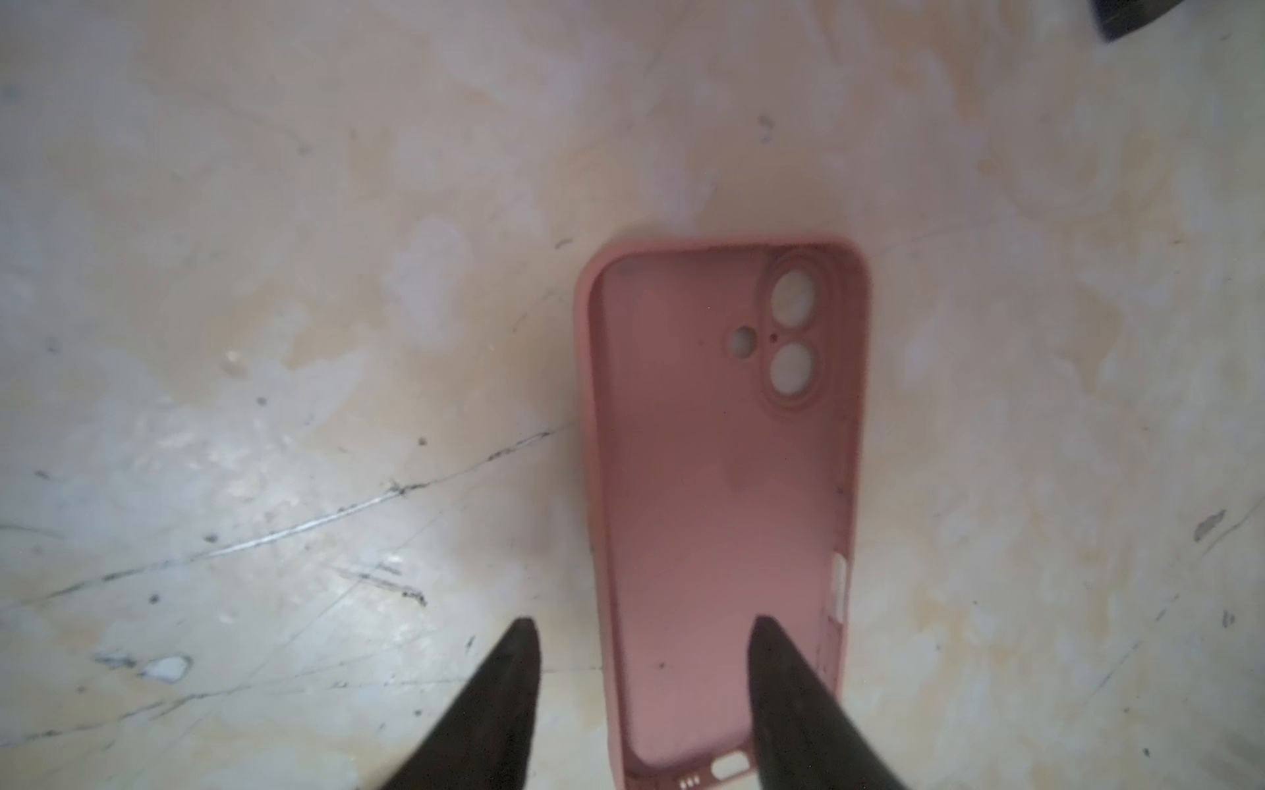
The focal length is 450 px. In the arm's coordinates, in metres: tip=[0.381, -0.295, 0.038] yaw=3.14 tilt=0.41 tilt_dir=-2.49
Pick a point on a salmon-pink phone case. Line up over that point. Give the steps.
Salmon-pink phone case: at (718, 462)
Spot straight below the gripper: (605, 574)
Error right in the image ≈ 0.032 m
Error up in the image ≈ 0.026 m
Image right, in the arm's axes = (cos(yaw), sin(yaw)) = (cos(3.14), sin(3.14)) = (-1.000, 0.002)
Image up, in the arm's axes = (-sin(yaw), cos(yaw)) = (-0.002, -1.000)
Move = error right * image right + error up * image up = 0.032 * (-1.000, 0.002) + 0.026 * (-0.002, -1.000) = (-0.032, -0.026) m
Goal = tip + move = (0.381, -0.295) + (-0.032, -0.026) = (0.349, -0.321) m
Length of the move = sqrt((-0.032)^2 + (-0.026)^2) = 0.041 m
Already lined up (within 0.02 m)? 0.041 >= 0.02, so no
